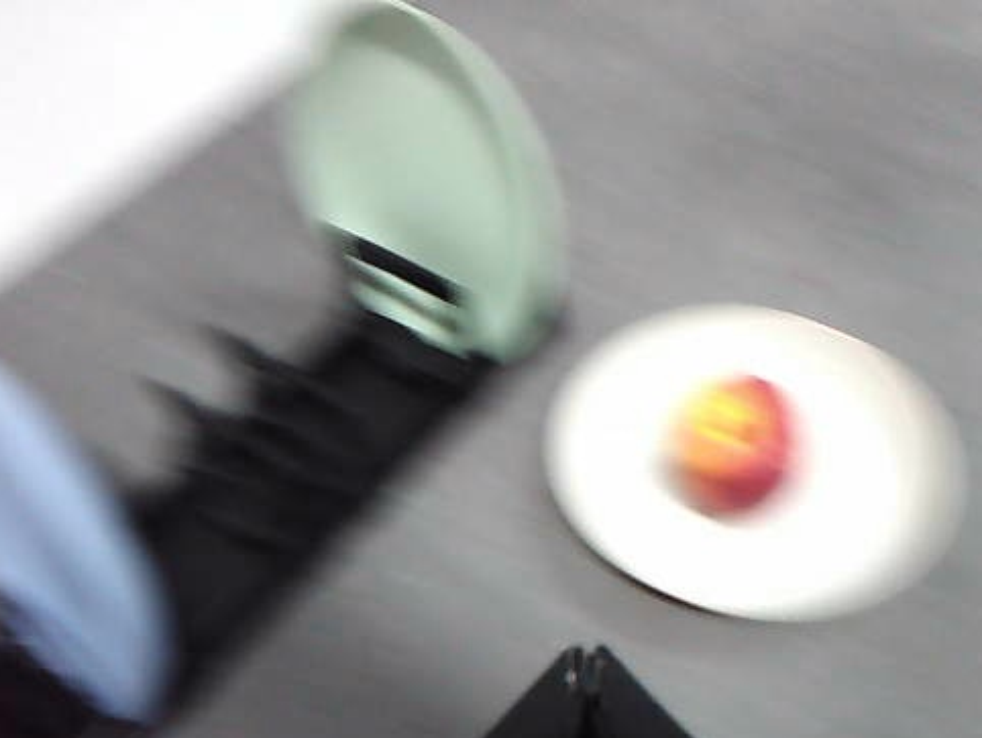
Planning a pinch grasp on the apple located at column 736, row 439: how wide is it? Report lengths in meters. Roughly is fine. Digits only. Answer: 0.06
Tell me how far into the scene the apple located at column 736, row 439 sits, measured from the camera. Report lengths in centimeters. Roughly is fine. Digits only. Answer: 46
